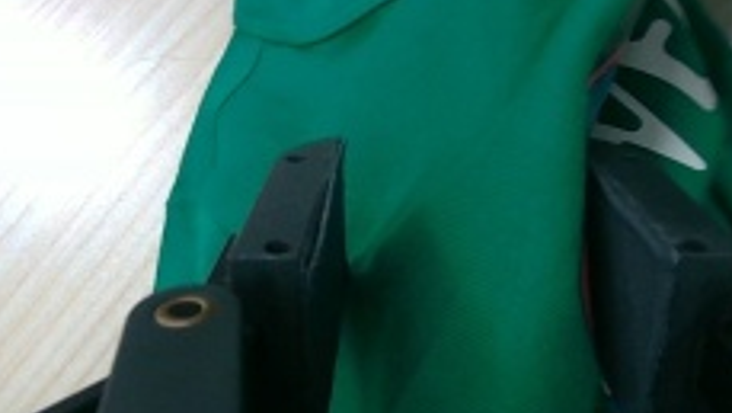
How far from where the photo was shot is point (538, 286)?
8.5 cm

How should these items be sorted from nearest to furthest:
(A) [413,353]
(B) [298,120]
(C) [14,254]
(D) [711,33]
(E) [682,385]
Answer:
(E) [682,385] < (A) [413,353] < (D) [711,33] < (B) [298,120] < (C) [14,254]

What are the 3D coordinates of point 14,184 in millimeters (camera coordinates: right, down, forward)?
(-111, -8, 225)

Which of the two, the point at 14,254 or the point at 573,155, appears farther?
the point at 14,254

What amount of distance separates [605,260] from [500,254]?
1.3 centimetres

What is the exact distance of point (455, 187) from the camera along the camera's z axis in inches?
4.04

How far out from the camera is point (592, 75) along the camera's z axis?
9.4 cm

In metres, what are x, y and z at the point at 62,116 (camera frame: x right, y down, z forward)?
(-0.099, -0.030, 0.230)

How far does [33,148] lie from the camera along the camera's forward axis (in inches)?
9.01

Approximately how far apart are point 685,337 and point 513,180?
3.0 cm

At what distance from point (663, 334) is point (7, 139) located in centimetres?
22.4

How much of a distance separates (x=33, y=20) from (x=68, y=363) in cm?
13.9

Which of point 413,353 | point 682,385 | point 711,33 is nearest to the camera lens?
point 682,385

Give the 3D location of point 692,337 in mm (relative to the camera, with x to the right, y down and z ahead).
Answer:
(34, 14, 72)

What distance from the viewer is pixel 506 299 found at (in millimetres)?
87

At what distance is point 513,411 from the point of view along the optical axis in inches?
3.25

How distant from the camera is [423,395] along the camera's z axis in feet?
0.300

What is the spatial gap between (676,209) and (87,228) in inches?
6.78

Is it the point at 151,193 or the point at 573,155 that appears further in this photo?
the point at 151,193

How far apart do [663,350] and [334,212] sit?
4.4 centimetres

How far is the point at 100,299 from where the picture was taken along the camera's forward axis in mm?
193

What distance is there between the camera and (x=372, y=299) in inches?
4.34

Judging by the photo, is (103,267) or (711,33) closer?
(711,33)
